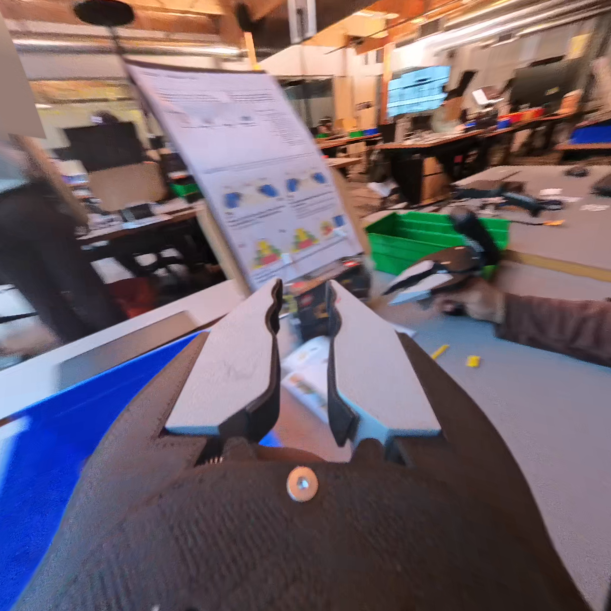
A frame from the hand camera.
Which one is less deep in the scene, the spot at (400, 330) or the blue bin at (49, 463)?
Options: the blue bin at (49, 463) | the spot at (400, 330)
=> the blue bin at (49, 463)
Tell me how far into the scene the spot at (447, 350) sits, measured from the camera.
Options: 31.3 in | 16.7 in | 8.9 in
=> 16.7 in
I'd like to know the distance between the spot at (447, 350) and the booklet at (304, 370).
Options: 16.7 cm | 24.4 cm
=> 24.4 cm
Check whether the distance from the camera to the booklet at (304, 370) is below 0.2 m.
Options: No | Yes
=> No
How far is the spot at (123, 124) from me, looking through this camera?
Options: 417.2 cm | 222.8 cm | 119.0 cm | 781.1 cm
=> 119.0 cm
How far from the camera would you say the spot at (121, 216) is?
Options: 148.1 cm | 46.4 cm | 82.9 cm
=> 148.1 cm
